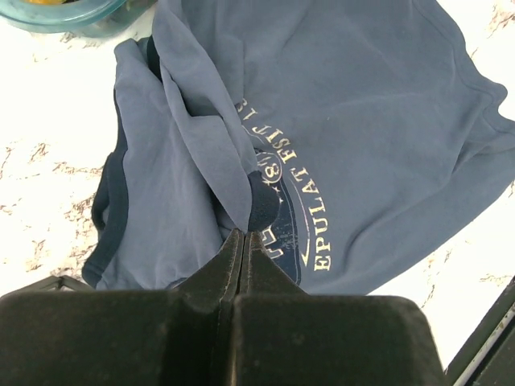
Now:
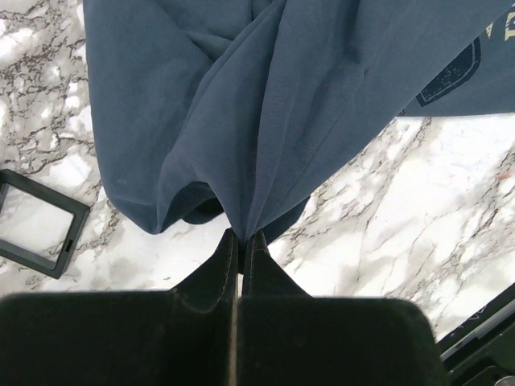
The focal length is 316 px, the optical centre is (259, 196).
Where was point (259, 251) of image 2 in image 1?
on the gripper
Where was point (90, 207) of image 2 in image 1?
hidden
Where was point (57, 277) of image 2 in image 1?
hidden
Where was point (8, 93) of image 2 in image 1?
[77, 219]
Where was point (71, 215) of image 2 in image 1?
hidden
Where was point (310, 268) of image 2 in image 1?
hidden
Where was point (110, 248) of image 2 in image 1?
hidden
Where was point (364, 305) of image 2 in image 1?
on the gripper
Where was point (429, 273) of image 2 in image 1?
hidden
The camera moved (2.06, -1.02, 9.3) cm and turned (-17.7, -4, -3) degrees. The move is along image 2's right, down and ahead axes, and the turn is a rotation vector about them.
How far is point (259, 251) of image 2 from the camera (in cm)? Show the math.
Match in image 1: it moves with the camera, so can't triangulate
Estimated depth ≈ 11.3 cm
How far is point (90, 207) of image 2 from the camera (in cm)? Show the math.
Match in image 1: hidden, so can't triangulate
Estimated depth ≈ 25.1 cm
